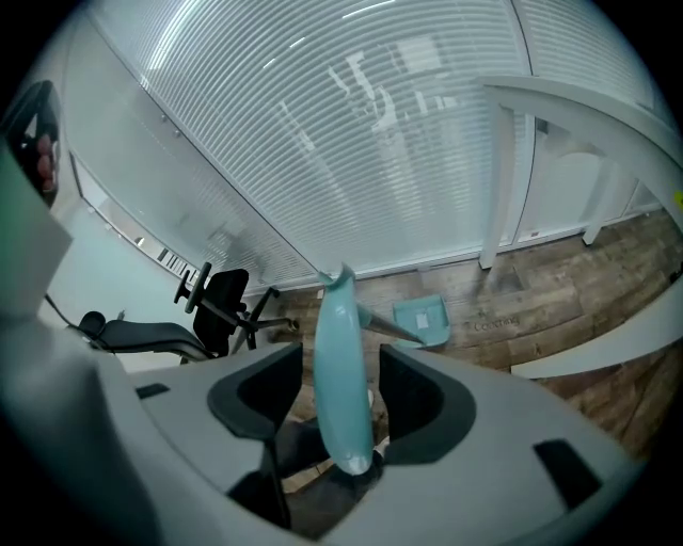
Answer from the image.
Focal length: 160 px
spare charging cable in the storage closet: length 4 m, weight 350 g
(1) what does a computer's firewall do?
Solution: filters network traffic to block unwanted connections
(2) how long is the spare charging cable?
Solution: 4 m
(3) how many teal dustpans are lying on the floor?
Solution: there is one teal dustpan on the floor.
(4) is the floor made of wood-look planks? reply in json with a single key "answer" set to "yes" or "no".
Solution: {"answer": "yes"}
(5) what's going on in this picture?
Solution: a fisheye view shows a gripper with black fingertips around a teal handle, with a teal dustpan on a wood-look floor, a black office chair and a wall of glass with white blinds behind it.
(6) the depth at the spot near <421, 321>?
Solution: 67.9 cm
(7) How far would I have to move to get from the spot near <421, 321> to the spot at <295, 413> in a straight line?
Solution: 81.7 cm
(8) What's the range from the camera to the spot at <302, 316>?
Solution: 100.6 cm
